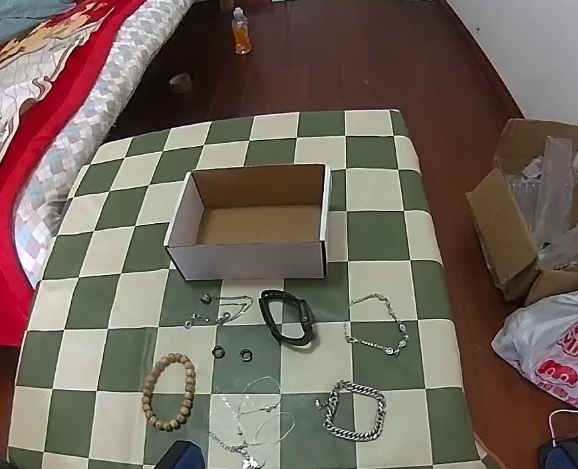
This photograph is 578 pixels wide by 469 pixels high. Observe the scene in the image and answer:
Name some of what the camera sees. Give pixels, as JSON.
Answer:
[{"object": "fine chain", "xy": [377, 324]}, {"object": "silver chain bracelet", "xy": [356, 410]}, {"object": "thin necklace", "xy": [250, 418]}]

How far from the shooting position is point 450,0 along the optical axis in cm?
194.7

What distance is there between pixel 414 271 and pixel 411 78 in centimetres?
135.4

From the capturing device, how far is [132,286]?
52.1 cm

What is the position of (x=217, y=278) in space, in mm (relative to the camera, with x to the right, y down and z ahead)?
(-88, 51, 503)

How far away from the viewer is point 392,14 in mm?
2054

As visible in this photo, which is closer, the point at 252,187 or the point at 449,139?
the point at 252,187

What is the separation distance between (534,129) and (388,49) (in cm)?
108.7

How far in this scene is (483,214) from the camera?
3.116ft

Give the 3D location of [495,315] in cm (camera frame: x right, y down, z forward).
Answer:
(50.3, 18.6, 90.0)

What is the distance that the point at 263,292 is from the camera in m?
0.469

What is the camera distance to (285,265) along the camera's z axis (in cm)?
47.4

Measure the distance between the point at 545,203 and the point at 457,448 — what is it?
80.8 centimetres

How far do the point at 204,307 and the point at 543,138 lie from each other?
2.969 feet

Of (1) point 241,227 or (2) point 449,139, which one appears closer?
(1) point 241,227

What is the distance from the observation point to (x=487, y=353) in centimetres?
84.0

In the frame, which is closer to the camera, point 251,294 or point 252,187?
point 251,294

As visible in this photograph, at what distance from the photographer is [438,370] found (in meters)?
0.401
